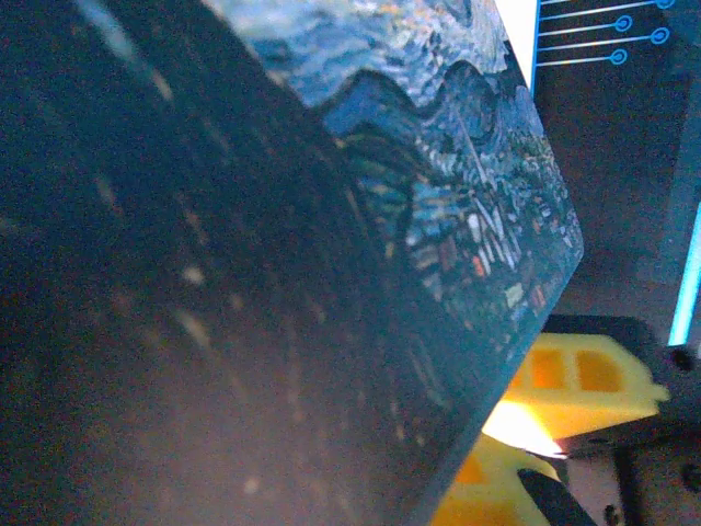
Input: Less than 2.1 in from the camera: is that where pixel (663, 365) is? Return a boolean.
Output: False
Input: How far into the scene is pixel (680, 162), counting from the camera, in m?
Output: ~0.524 m.
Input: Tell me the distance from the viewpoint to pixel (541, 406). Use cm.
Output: ~10.2 cm.
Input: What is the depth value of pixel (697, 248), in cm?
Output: ~54.1 cm.
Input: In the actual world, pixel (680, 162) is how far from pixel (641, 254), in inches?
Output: ~5.0 in.
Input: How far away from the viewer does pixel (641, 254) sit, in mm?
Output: ~578 mm.
